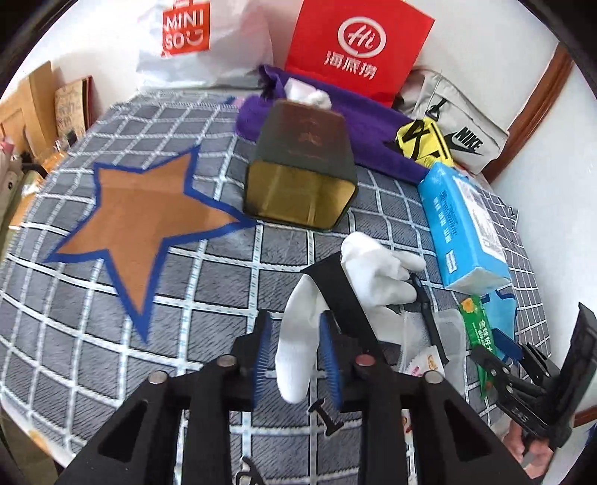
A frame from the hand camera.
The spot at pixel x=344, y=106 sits 35.0 cm from the camera.
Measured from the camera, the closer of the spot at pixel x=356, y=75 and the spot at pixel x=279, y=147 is the spot at pixel x=279, y=147.
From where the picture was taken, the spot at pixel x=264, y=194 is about 16.6 cm away.
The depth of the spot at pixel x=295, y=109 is 18.6 cm.
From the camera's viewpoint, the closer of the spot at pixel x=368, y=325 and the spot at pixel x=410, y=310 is the spot at pixel x=368, y=325.
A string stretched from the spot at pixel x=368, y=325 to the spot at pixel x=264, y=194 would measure 11.9 cm.
